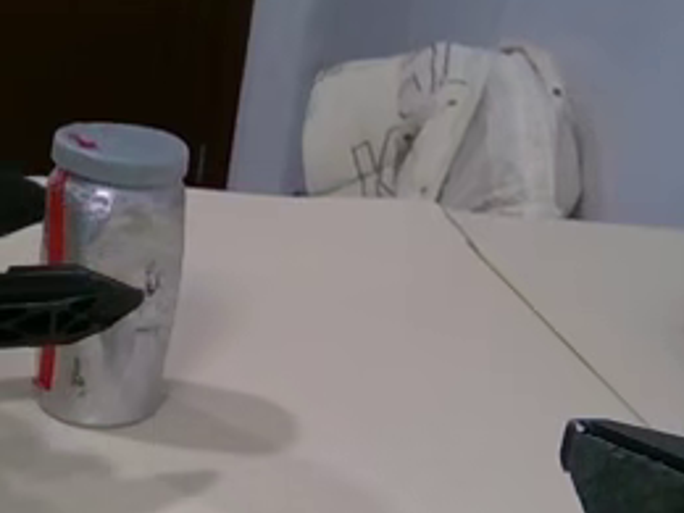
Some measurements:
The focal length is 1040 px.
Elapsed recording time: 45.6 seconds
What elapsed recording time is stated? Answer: The stated elapsed recording time is 45.6 seconds.
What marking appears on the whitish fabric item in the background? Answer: It bears dark, line-like markings.
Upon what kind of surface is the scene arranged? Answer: The scene is arranged on a pale, smooth tabletop.
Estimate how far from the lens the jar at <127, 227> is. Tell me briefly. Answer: The camera depth at the jar at <127, 227> is 374 mm.
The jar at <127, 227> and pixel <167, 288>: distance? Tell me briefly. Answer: Straight-line distance, the jar at <127, 227> to pixel <167, 288>: 36 mm.
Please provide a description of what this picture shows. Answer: A silvery container with a grey lid and a red vertical stripe stands beside dark gripper fingers on a pale table, with a whitish fabric item bearing dark markings in the background.
